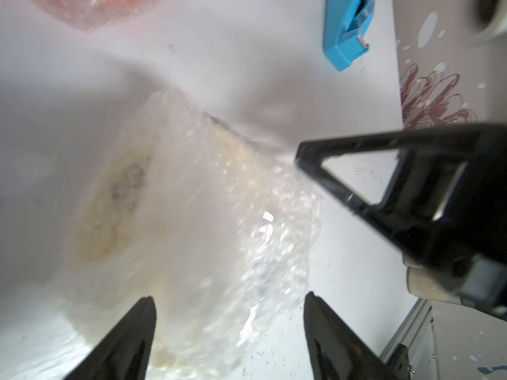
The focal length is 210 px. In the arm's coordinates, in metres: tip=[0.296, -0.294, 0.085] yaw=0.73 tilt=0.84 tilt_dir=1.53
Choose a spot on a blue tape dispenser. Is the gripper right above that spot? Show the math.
Blue tape dispenser: at (349, 15)
Where the gripper would land: (168, 271)
Offset right in the image ~ 0.224 m
Offset up in the image ~ 0.279 m
Image right, in the arm's axes = (cos(yaw), sin(yaw)) = (cos(0.73), sin(0.73)) = (0.745, 0.667)
Image up, in the arm's axes = (-sin(yaw), cos(yaw)) = (-0.667, 0.745)
Move = offset right * image right + offset up * image up = 0.224 * (0.745, 0.667) + 0.279 * (-0.667, 0.745) = (-0.019, 0.357) m
New position = tip + move = (0.296, -0.294) + (-0.019, 0.357) = (0.277, 0.063) m
Length of the move = sqrt((-0.019)**2 + 0.357**2) = 0.358 m
Lined up (within 0.02 m)? 0.358 >= 0.02, so no
